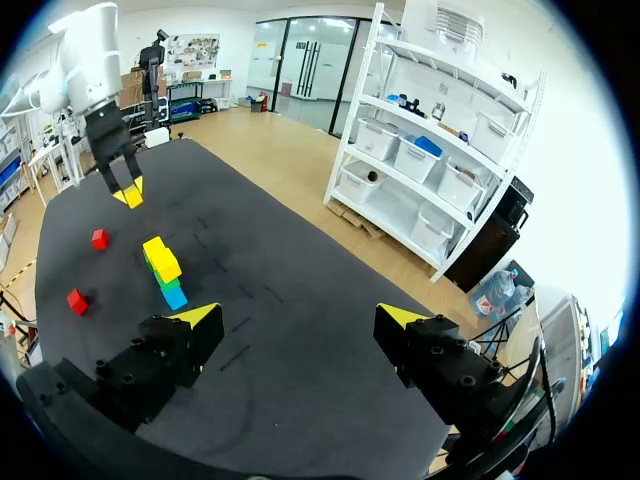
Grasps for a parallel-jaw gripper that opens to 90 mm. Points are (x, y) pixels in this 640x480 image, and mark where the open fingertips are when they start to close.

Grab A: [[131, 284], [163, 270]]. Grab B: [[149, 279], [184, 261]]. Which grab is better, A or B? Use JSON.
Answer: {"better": "B", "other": "finger_hits_object"}

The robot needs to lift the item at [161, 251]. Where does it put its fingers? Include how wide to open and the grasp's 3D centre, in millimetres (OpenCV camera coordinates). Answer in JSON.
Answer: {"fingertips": [[149, 276], [181, 260]], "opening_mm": 58, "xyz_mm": [-204, 51, 254]}

